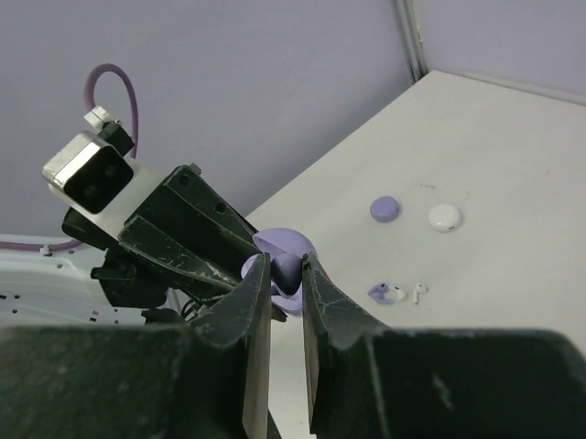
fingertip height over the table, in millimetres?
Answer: The tool tip's height over the table is 379 mm.
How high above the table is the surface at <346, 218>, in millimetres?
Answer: The surface at <346, 218> is 0 mm above the table.
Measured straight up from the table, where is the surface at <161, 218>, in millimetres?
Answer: Relative to the table, the height of the surface at <161, 218> is 364 mm.
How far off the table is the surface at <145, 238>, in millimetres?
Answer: Measured up from the table, the surface at <145, 238> is at 368 mm.
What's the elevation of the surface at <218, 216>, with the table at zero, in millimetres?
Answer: Measured up from the table, the surface at <218, 216> is at 349 mm.
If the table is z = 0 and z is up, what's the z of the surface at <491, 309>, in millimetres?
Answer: The surface at <491, 309> is 0 mm above the table.
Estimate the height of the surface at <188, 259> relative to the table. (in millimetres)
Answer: Measured up from the table, the surface at <188, 259> is at 347 mm.
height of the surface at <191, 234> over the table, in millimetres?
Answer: Measured up from the table, the surface at <191, 234> is at 342 mm.
